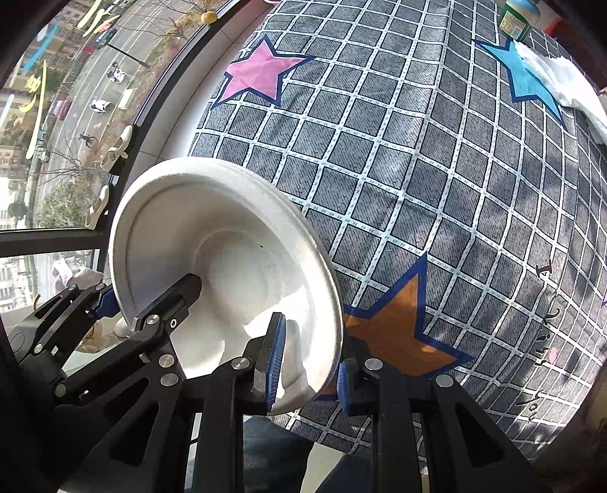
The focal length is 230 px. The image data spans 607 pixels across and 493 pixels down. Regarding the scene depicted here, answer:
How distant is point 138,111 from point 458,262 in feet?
4.36

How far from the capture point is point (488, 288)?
0.18m

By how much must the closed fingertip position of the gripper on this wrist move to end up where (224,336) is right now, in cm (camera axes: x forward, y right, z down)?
(1.5, -5.6, 1.6)

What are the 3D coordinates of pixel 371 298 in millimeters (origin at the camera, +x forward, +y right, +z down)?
(215, 63, 38)

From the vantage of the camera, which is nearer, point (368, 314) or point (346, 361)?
point (346, 361)

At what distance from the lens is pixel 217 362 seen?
137mm

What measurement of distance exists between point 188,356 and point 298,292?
89 millimetres

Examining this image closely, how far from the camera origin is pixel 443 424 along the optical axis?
0.04 meters

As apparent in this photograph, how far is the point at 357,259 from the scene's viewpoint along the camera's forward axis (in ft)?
0.72

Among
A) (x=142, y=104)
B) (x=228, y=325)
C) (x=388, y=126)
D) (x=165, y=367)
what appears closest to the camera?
(x=165, y=367)

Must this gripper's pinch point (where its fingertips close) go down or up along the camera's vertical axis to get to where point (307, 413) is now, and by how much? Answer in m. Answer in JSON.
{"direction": "down", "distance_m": 0.150}

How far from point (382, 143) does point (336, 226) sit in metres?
0.10

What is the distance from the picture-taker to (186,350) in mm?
134

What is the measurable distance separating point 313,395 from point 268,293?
0.07 m

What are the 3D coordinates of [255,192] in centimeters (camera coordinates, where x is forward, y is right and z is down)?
(7.8, -1.8, -2.3)

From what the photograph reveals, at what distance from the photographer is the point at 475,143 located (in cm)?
17.5

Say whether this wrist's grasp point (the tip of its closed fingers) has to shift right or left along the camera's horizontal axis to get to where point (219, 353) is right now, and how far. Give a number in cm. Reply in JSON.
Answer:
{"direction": "left", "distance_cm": 5.9}

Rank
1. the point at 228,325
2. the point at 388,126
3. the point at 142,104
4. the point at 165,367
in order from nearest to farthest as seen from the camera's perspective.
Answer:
the point at 165,367, the point at 228,325, the point at 388,126, the point at 142,104

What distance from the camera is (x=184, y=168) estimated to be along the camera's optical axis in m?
0.08

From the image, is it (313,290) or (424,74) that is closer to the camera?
(313,290)

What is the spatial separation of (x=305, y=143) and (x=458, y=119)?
6.75 inches

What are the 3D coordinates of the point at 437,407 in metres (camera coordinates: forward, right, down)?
(0.053, 0.040, 0.045)

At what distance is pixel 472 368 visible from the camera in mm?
191

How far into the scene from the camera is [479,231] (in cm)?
18.2

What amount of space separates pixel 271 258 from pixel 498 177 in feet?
0.79

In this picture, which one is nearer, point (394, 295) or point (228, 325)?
point (228, 325)

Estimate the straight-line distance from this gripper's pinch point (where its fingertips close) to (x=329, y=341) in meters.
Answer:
0.05
